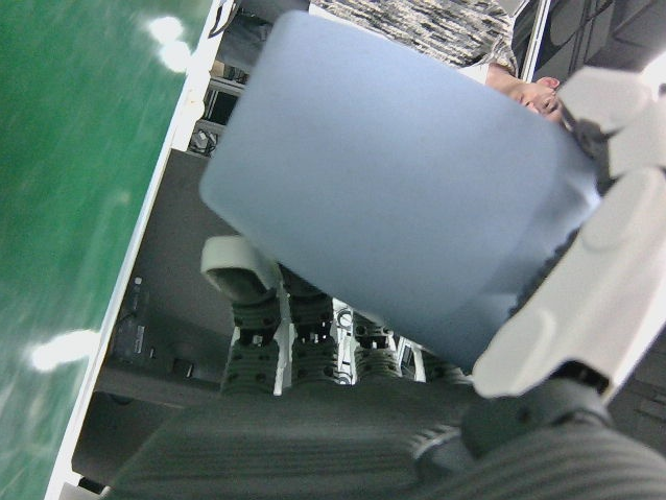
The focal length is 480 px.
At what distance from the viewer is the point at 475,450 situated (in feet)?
0.278

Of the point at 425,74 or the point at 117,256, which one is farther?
the point at 117,256

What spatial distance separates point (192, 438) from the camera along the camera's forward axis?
0.101 metres

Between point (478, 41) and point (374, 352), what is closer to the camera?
point (374, 352)

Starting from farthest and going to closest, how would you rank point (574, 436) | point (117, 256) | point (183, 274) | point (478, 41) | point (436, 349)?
point (478, 41) > point (183, 274) > point (117, 256) > point (436, 349) > point (574, 436)

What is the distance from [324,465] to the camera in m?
0.089

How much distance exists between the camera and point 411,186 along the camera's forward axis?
122mm

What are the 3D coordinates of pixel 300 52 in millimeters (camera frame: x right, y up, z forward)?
(-9, 52, 127)

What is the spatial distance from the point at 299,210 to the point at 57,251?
0.420 feet

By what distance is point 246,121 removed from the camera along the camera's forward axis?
128 mm

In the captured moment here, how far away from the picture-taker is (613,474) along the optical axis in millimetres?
70

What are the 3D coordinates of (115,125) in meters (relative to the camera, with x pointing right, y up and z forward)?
(-0.099, 0.057, 0.221)

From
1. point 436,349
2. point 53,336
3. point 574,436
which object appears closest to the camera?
point 574,436

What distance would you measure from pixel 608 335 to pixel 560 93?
0.056m

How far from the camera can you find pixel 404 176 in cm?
12.2

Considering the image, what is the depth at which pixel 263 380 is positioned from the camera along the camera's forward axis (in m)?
0.152

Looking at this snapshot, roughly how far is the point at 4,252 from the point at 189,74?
0.171 metres

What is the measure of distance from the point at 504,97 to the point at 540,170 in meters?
0.020

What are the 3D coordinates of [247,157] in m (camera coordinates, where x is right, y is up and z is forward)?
(-0.022, 0.024, 0.128)

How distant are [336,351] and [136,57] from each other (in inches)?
6.39

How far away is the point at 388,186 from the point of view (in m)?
0.122

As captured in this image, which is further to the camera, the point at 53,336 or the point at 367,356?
the point at 53,336
